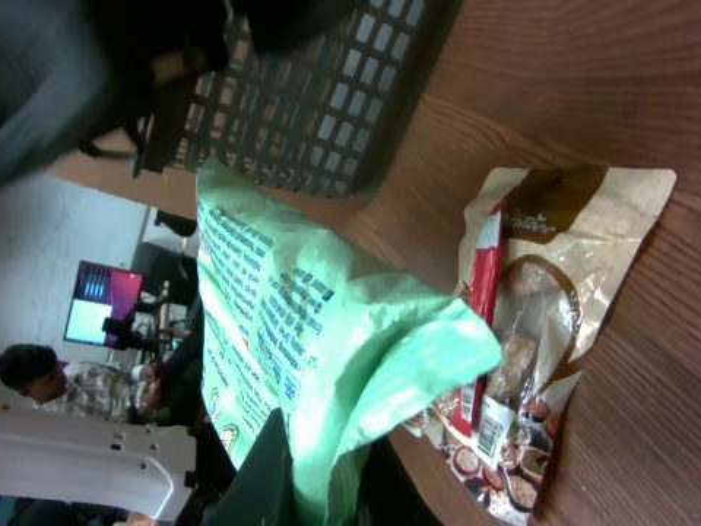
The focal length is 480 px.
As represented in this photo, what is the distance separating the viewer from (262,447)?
0.243 feet

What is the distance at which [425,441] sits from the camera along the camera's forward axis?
0.40m

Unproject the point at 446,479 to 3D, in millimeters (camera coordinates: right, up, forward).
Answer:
(73, -166, 365)

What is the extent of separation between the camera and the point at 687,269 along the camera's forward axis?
0.25 m

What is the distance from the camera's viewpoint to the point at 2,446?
331mm

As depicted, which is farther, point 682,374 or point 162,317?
point 162,317

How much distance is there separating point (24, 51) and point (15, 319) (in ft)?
15.33

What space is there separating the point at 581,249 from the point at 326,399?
256 mm

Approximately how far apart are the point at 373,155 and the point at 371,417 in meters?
0.53

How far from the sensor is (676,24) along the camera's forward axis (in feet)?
0.94

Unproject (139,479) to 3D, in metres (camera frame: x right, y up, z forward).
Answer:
(-0.172, -0.176, 0.378)

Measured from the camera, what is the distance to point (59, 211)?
3.95 m

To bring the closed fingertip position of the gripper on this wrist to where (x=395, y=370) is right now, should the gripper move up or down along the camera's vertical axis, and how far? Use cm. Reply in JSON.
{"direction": "up", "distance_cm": 1.9}

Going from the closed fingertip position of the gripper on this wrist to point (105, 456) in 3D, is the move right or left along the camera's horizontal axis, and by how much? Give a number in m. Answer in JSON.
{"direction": "left", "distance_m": 0.190}

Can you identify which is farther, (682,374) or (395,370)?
(682,374)

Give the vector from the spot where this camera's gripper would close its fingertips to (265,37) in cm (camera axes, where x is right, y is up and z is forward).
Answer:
(-3.2, 13.0, 10.4)

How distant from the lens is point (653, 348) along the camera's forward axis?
25.2 centimetres

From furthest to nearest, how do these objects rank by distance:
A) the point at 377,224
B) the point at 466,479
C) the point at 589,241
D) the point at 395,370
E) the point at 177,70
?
the point at 377,224 > the point at 466,479 > the point at 589,241 > the point at 177,70 > the point at 395,370

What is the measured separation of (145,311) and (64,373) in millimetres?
1003

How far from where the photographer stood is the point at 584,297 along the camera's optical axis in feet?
0.93

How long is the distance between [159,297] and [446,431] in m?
3.25

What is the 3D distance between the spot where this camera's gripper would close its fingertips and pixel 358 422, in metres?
0.03

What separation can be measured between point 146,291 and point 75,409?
1388 mm

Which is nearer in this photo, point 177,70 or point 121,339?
point 177,70

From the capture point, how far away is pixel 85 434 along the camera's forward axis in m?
0.37

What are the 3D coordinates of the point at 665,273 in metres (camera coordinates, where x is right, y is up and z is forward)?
(0.167, -0.006, 0.257)

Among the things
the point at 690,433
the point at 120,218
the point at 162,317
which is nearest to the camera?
the point at 690,433
